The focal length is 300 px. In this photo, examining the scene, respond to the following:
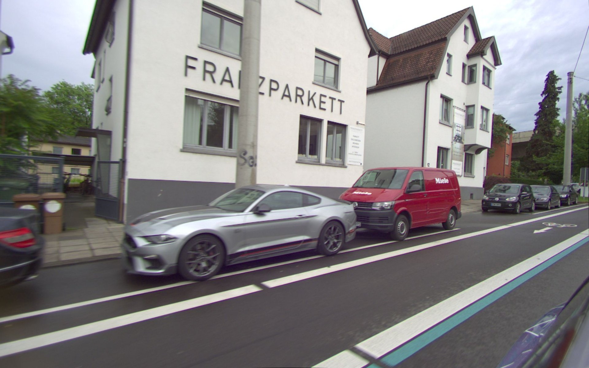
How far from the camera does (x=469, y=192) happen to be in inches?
856

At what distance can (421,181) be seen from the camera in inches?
349

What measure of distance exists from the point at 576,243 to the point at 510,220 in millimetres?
5015

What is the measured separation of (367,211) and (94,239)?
6.42 metres

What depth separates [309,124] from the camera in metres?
12.6

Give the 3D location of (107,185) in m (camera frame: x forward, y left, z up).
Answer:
(8.86, 5.32, -0.14)

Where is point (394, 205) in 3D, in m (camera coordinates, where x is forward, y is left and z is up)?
(7.64, -2.62, -0.59)

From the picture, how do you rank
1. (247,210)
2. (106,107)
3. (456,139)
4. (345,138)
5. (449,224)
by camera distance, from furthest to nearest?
(456,139) > (345,138) > (106,107) > (449,224) > (247,210)

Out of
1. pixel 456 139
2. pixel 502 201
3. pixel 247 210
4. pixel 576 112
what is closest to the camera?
pixel 247 210

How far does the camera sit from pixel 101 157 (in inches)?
427

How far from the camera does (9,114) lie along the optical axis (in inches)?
345

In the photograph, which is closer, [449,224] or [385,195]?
[385,195]

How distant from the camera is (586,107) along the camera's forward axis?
27356 mm

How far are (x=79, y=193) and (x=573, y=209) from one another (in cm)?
2720

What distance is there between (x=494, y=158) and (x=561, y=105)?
10.5 metres

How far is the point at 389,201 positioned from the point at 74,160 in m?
15.8

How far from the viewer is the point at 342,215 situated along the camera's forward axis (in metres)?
6.33

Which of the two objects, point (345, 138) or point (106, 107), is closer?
point (106, 107)

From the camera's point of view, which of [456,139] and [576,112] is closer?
[456,139]

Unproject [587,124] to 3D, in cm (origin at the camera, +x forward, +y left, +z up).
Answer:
(2661, -2589, 469)

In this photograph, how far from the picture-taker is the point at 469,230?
9.49 metres

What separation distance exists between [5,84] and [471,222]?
53.4ft

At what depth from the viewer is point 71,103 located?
52481 millimetres
